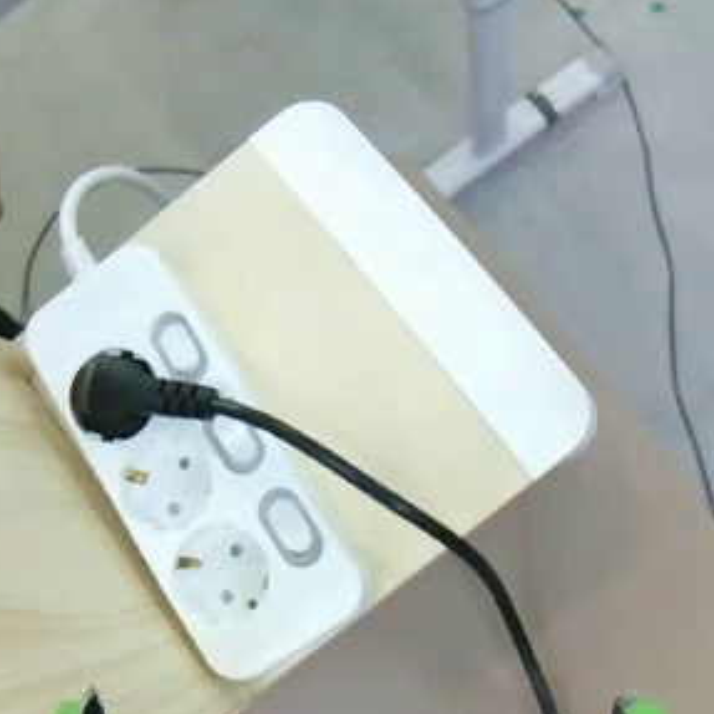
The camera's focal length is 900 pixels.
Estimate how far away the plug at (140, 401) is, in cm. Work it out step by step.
Real size ≈ 2.8 cm
Edges: (124, 439), (153, 373)
Apparent size = √((153 - 124)² + (439 - 373)²) = 72 px
Distance = focal length × real size / apparent size = 900 × 2.8 / 72 = 35.0 cm
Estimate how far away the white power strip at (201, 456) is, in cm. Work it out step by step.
Real size ≈ 6.3 cm
Edges: (117, 509), (248, 428)
Apparent size = √((248 - 117)² + (509 - 428)²) = 154 px
Distance = focal length × real size / apparent size = 900 × 6.3 / 154 = 36.8 cm
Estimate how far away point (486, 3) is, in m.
0.884
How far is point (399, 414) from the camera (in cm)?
37.5
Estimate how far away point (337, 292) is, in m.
0.384
